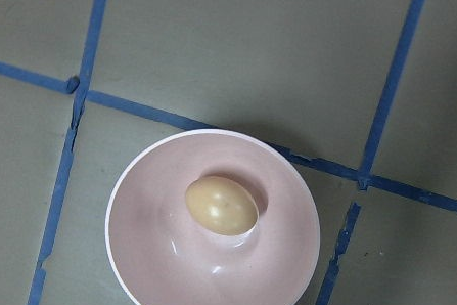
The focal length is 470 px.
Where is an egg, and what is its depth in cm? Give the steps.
Pixel: (219, 203)
Edge pixels: (187, 188), (255, 222)
Apparent size = √((255 - 187)² + (222 - 188)²) = 76 px
Real size ≈ 5.5 cm
Distance = focal length × real size / apparent size = 470 × 5.5 / 76 = 34.0 cm
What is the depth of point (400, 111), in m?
0.339
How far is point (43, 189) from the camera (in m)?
0.383
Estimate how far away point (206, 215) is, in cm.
34.0
